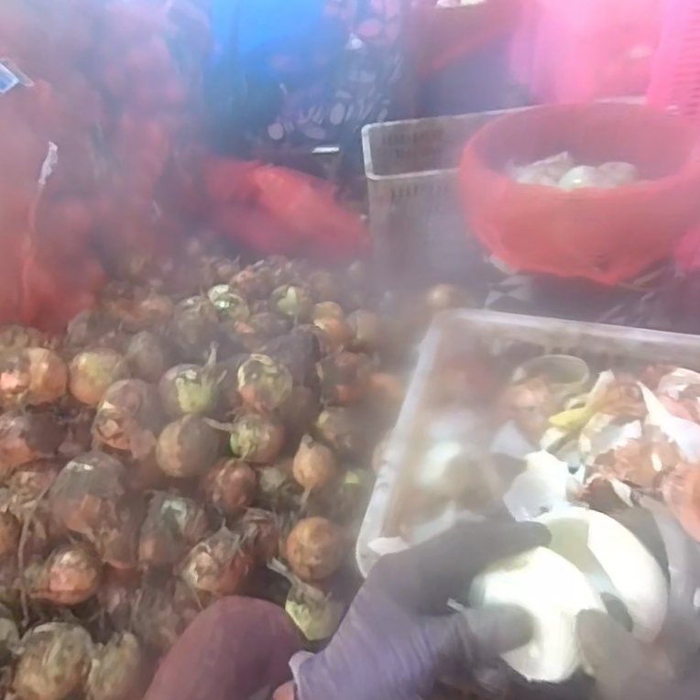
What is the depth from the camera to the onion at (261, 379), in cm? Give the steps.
Edges: (264, 354), (264, 412)
Real span across the view ≈ 8.4 cm
Span in pixels = 412 - 354 = 58 px
Focal length ≈ 540 px
Depth = focal length × real span / span in pixels = 540 × 8.4 / 58 = 78.2 cm
